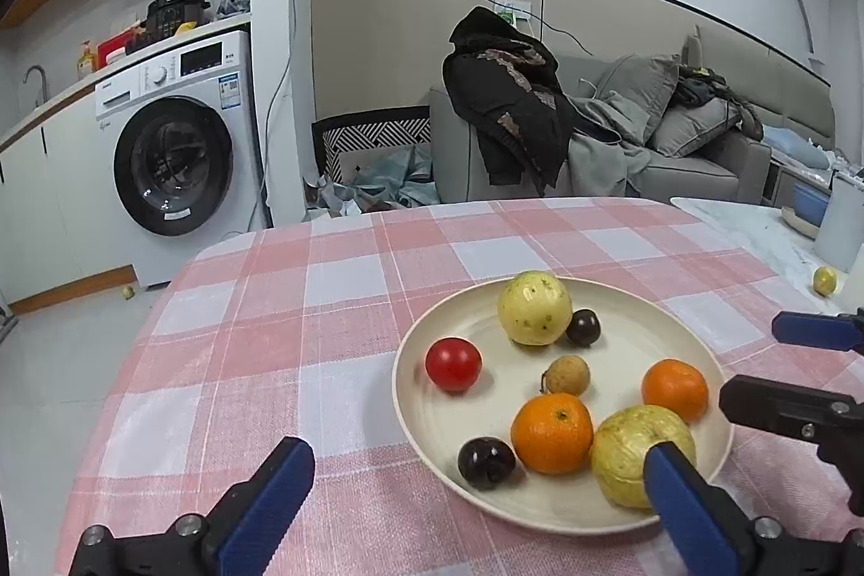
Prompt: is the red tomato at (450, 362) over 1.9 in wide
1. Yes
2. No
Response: 2

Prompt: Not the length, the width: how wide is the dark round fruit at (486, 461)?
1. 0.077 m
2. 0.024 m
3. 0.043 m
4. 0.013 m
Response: 2

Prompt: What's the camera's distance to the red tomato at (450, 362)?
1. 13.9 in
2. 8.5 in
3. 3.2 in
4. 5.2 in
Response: 2

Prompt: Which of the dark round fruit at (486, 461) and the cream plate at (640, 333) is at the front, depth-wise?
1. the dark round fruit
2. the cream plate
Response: 1

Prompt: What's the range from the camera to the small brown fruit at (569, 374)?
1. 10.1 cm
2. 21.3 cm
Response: 2

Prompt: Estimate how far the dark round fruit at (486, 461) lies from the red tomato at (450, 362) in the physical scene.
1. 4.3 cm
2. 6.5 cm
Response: 2

